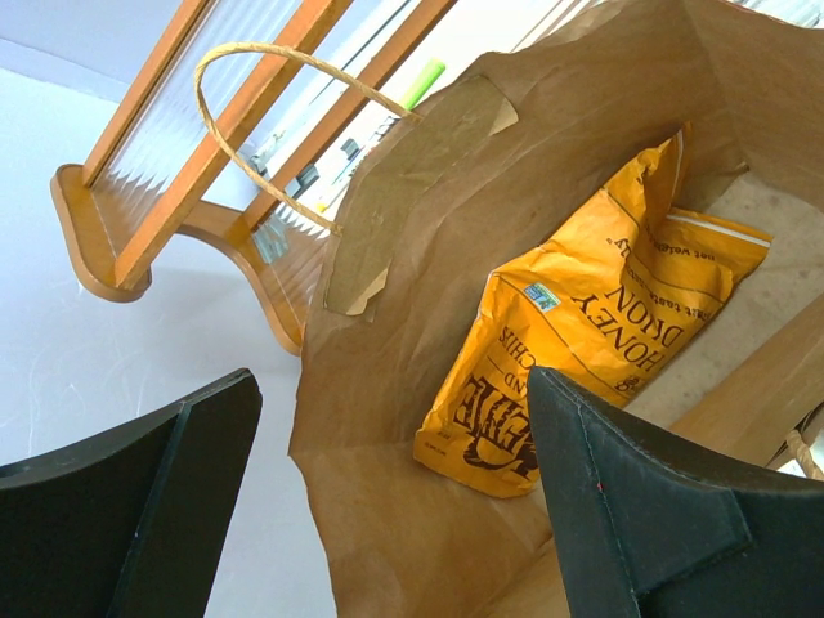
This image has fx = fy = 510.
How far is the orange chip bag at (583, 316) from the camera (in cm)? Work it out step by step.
Physical span ≈ 27.2 cm
Edges: (422, 461), (698, 213)
Apparent span = √((698 − 422)² + (461 − 213)²) = 371 px
Depth = focal length × physical span / apparent span = 510 × 27.2 / 371 = 37.4 cm
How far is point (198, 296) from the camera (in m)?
0.493
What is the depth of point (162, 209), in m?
0.278
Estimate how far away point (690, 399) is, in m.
0.390
